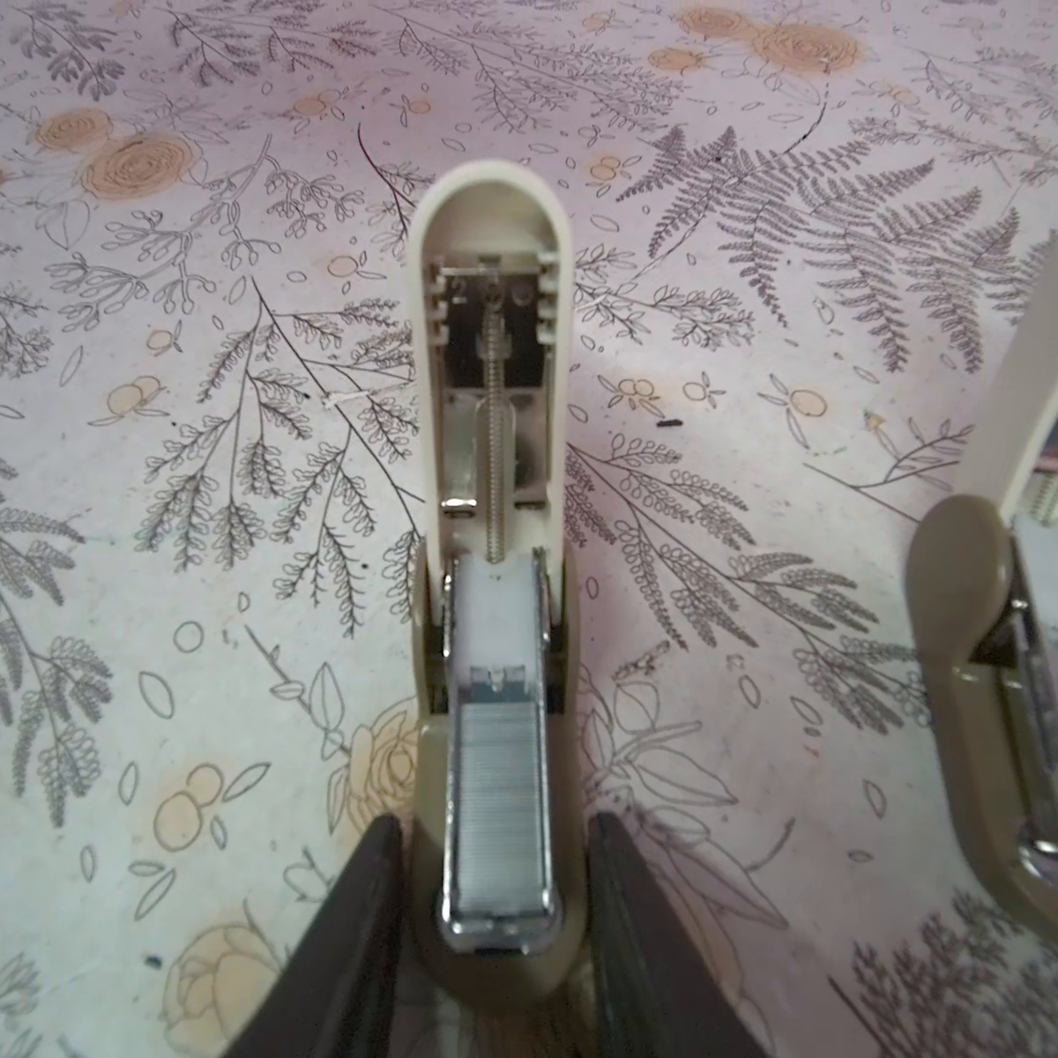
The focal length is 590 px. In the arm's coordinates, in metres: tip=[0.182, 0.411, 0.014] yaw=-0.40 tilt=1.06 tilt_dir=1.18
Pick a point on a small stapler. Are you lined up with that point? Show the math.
Small stapler: at (1037, 567)
Going straight down, the gripper lands at: (488, 852)
Gap right in the image ~ 0.094 m
Gap up in the image ~ 0.037 m
Image right, in the arm's axes = (cos(yaw), sin(yaw)) = (cos(-0.40), sin(-0.40)) = (0.921, -0.389)
Image up, in the arm's axes = (-sin(yaw), cos(yaw)) = (0.389, 0.921)
Move = gap right * image right + gap up * image up = 0.094 * (0.921, -0.389) + 0.037 * (0.389, 0.921) = (0.101, -0.002) m
Target = tip + move = (0.182, 0.411) + (0.101, -0.002) = (0.283, 0.409) m
Length of the move = sqrt(0.101**2 + (-0.002)**2) = 0.101 m
Lined up (within 0.02 m)? 0.101 >= 0.02, so no
